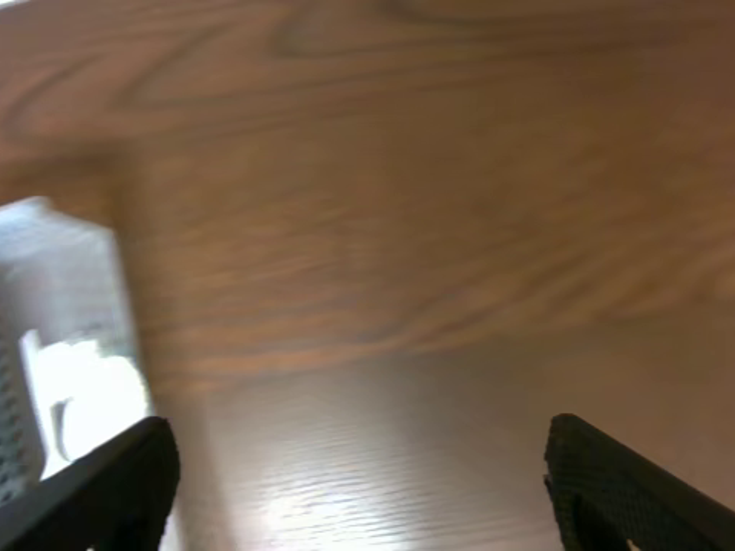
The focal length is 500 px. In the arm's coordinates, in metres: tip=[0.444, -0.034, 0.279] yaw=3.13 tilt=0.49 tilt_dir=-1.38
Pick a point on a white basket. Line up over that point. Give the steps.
White basket: pixel (8, 273)
Where the gripper would land: (394, 339)
Error right in the picture ≈ -0.319 m
Error up in the picture ≈ 0.049 m
Picture right, in the arm's axes = (cos(yaw), sin(yaw)) = (cos(3.13), sin(3.13)) = (-1.000, 0.012)
Picture up, in the arm's axes = (-sin(yaw), cos(yaw)) = (-0.012, -1.000)
Move = error right × picture right + error up × picture up = -0.319 × (-1.000, 0.012) + 0.049 × (-0.012, -1.000) = (0.318, -0.053) m
Goal = tip + move = (0.444, -0.034) + (0.318, -0.053) = (0.762, -0.087) m
Distance to move = √(0.318² + (-0.053)²) = 0.322 m
Lined up already (within 0.02 m)? 0.322 ≥ 0.02, so no
